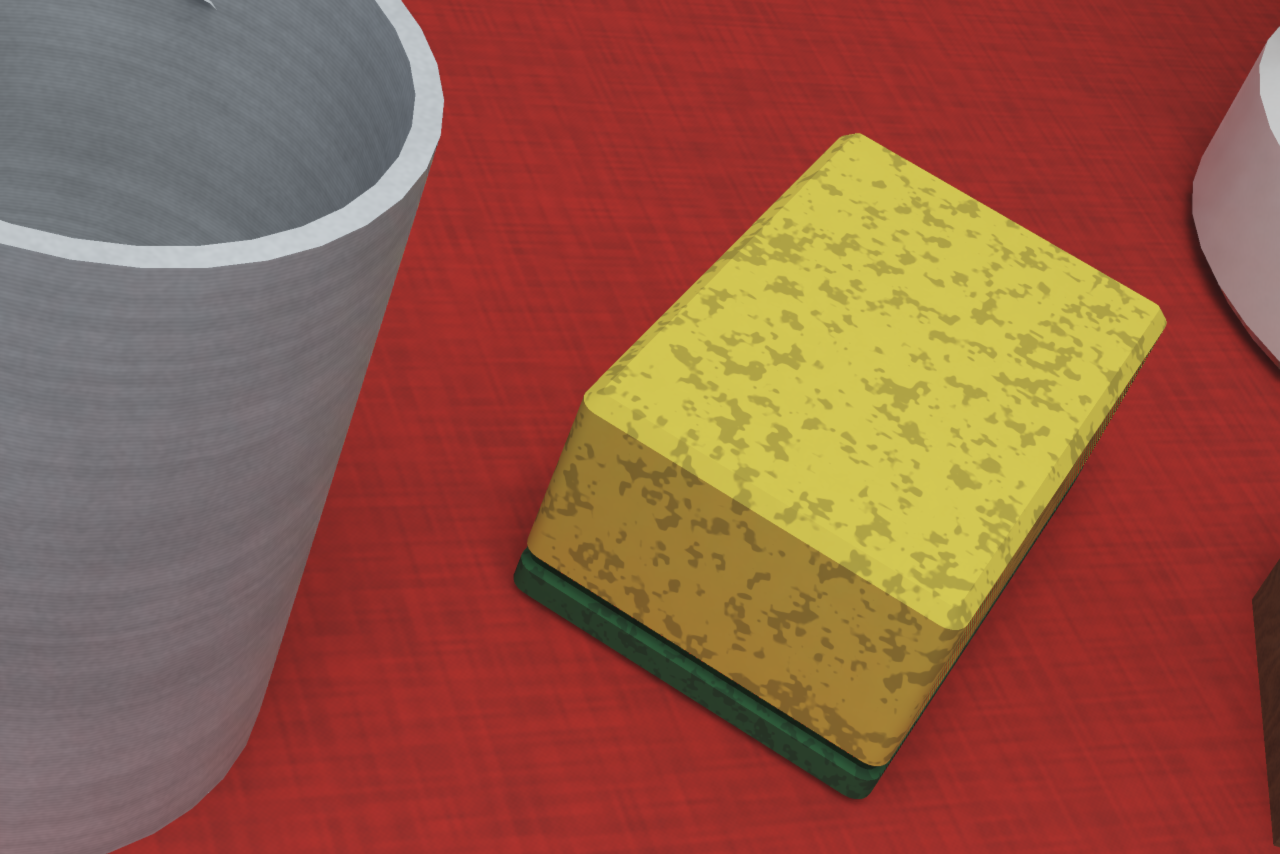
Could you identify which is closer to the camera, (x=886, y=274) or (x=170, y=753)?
(x=170, y=753)

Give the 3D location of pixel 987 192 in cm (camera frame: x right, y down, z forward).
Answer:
(6.2, -4.2, 45.0)

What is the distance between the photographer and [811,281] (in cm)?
35.1

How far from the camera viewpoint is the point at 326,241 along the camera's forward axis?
23.9 cm

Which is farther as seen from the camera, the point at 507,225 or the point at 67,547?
the point at 507,225

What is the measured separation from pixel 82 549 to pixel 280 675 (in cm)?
7.1

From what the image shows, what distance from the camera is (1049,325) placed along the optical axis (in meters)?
0.361

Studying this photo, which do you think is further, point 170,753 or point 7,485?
point 170,753

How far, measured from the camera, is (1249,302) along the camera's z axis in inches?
17.16

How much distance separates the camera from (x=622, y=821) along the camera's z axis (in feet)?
1.048

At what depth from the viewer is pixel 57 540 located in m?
0.251

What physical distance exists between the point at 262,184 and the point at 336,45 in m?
0.024

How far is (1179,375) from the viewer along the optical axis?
1.400 feet

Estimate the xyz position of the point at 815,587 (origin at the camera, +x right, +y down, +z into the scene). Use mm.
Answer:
(22, 20, 317)

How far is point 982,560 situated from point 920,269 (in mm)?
57

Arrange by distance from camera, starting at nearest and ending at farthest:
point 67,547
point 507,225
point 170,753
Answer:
point 67,547 → point 170,753 → point 507,225

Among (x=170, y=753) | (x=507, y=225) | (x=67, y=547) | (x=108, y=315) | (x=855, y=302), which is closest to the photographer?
(x=108, y=315)

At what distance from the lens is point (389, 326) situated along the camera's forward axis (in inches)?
14.75

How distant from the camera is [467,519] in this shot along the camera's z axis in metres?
0.350

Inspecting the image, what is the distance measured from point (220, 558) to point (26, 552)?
0.85 inches

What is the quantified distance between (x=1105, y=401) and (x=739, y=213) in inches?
3.55

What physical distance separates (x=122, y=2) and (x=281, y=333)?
6.3cm

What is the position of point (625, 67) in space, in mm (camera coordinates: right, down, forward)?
(-3, -63, 443)
